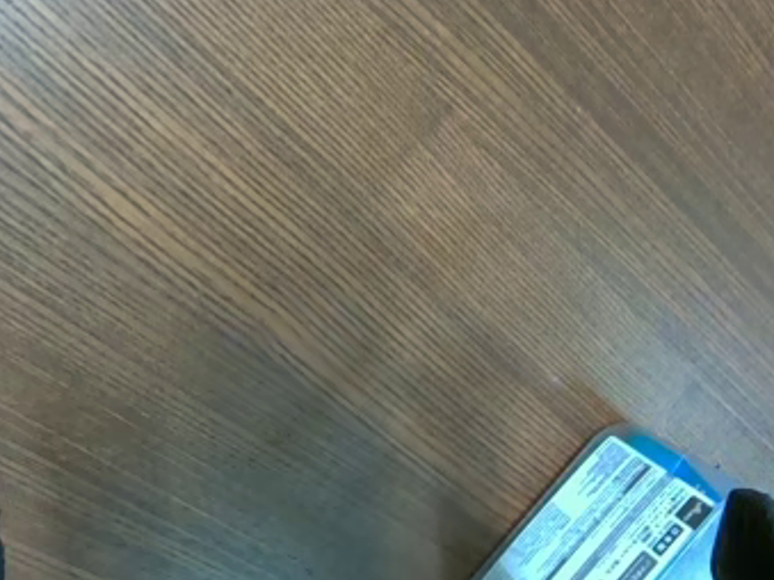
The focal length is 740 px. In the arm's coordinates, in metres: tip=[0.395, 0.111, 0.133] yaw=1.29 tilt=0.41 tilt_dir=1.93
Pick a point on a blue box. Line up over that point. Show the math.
Blue box: at (601, 572)
Going straight down, the gripper lands at: (202, 276)
Gap right in the image ≈ 0.131 m
Gap up in the image ≈ -0.109 m
Image right, in the arm's axes = (cos(yaw), sin(yaw)) = (cos(1.29), sin(1.29)) = (0.277, 0.961)
Image up, in the arm's axes = (-sin(yaw), cos(yaw)) = (-0.961, 0.277)
Move = gap right × image right + gap up × image up = 0.131 × (0.277, 0.961) + (-0.109) × (-0.961, 0.277) = (0.141, 0.096) m
Target = tip + move = (0.395, 0.111) + (0.141, 0.096) = (0.536, 0.207) m
Distance to move = √(0.141² + 0.096²) = 0.171 m
Already lined up (within 0.02 m)? 0.171 ≥ 0.02, so no
